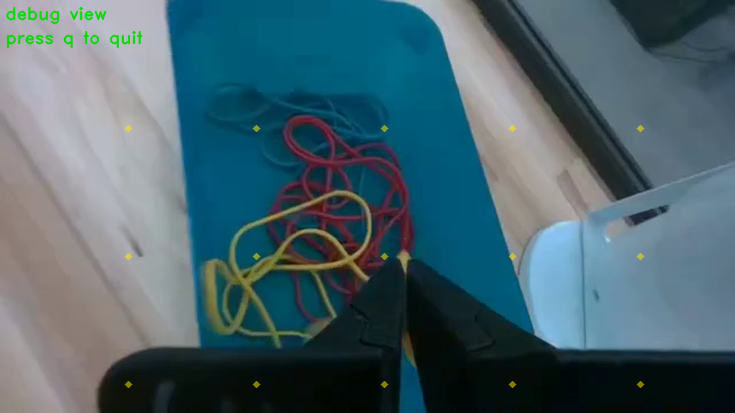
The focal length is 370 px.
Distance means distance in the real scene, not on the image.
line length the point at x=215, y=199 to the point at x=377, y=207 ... 8.7 cm.
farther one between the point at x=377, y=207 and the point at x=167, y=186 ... The point at x=377, y=207.
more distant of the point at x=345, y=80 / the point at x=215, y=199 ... The point at x=345, y=80.
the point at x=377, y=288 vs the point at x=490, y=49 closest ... The point at x=377, y=288.
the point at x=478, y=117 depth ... 27.9 cm.
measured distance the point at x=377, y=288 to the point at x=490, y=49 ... 28.8 cm.
